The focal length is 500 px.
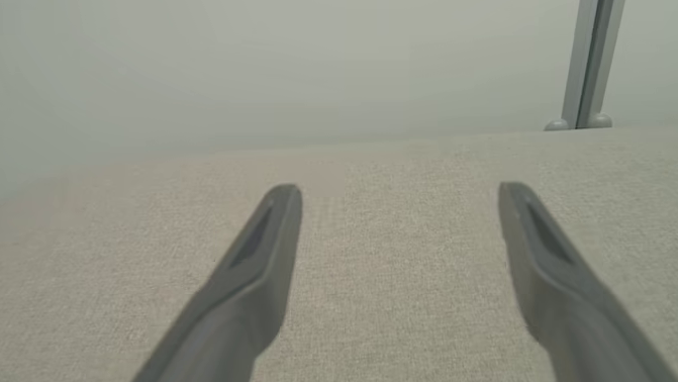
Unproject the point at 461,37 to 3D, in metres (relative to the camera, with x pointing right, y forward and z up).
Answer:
(0.183, 0.713, 0.230)

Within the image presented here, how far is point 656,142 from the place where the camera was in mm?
434

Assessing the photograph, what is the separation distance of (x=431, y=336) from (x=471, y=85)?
0.56 meters

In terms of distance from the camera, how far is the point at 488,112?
781 mm

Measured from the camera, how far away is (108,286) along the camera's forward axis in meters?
0.35

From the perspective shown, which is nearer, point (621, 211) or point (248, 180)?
point (621, 211)

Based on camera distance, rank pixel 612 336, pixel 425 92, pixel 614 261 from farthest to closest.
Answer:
pixel 425 92 > pixel 614 261 > pixel 612 336

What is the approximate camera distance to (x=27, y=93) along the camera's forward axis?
78.5 cm

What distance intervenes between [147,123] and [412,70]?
1.378ft

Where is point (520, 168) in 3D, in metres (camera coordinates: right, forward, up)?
(0.159, 0.415, 0.020)

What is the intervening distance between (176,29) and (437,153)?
45.9 cm

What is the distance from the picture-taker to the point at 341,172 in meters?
0.44

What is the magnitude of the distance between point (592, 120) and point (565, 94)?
3.27 inches

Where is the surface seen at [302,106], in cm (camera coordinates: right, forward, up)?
(-5.4, 78.5, 13.4)

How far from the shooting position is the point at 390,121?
79.5 cm

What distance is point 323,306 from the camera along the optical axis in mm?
305

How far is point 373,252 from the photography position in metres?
0.34

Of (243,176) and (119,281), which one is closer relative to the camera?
(119,281)

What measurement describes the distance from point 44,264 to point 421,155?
30.7 cm

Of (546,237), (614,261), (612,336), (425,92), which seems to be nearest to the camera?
(612,336)

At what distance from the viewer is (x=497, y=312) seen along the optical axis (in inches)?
11.10

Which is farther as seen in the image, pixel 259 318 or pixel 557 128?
pixel 557 128

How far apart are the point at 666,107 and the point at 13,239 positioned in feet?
2.96
